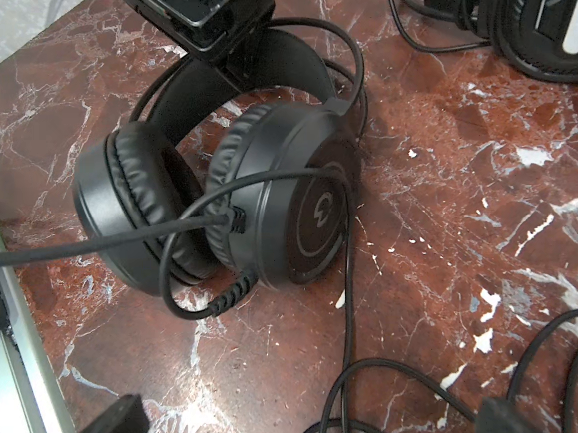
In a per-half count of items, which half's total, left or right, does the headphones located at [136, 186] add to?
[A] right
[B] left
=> [B] left
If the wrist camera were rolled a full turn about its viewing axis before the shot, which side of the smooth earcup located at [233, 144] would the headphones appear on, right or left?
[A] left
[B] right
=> [A] left
